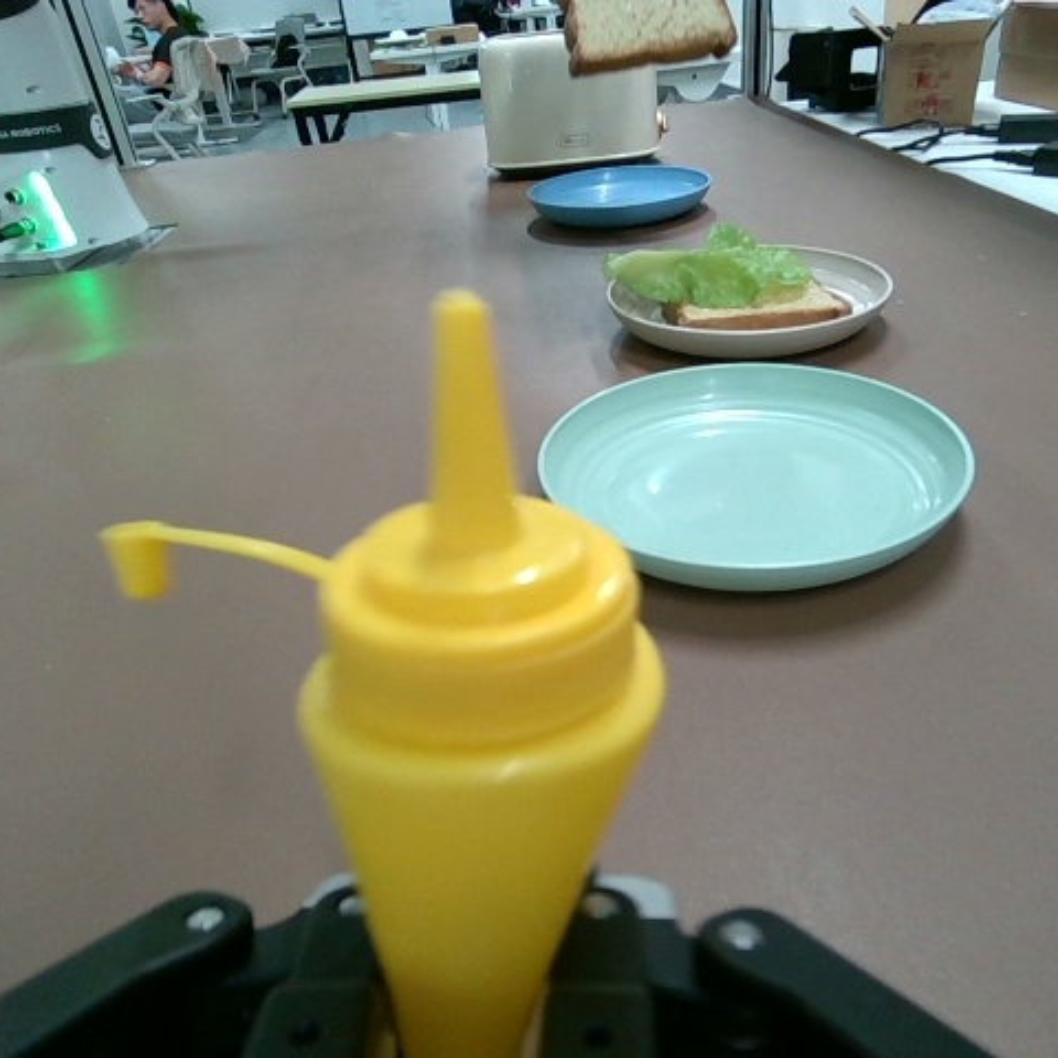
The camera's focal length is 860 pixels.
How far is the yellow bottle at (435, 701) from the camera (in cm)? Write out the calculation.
True size ~ 4.2 cm
Edge pixels: (317, 772), (635, 583)
Apparent size = sqrt((635 - 317)**2 + (772 - 583)**2) = 370 px
Depth = focal length * true size / apparent size = 860 * 4.2 / 370 = 9.8 cm
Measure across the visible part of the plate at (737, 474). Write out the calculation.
True size ~ 18.9 cm
Edge pixels: (541, 477), (973, 477)
Apparent size = 973 - 541 = 432 px
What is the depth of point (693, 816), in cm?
26.0
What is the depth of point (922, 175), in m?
0.961
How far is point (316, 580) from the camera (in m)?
0.348
